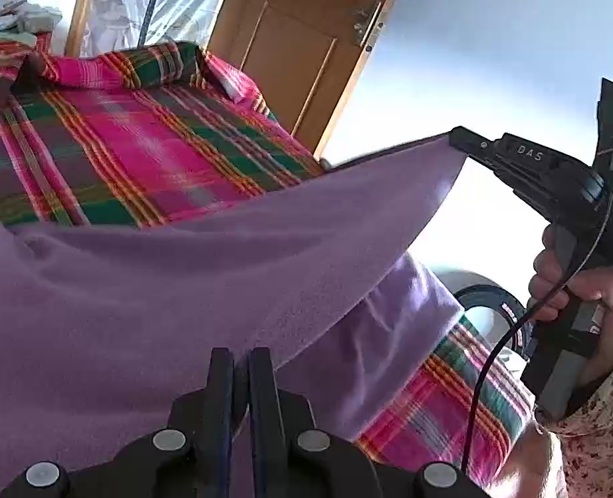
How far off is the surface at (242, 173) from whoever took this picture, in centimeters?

44.7 cm.

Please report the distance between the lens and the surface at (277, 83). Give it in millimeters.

1625 mm.

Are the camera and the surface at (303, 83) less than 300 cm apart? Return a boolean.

True

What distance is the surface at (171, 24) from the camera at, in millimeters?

1793 mm.

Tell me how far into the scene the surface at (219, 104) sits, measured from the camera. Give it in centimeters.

60.3 cm.

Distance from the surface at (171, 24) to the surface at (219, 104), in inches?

63.1 in.

